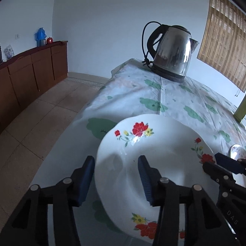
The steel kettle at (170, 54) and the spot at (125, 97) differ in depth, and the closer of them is the spot at (125, 97).
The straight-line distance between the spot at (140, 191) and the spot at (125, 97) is nineteen centimetres.
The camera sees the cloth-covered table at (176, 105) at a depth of twenty-seven centimetres.
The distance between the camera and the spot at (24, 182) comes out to sixty-one centimetres.
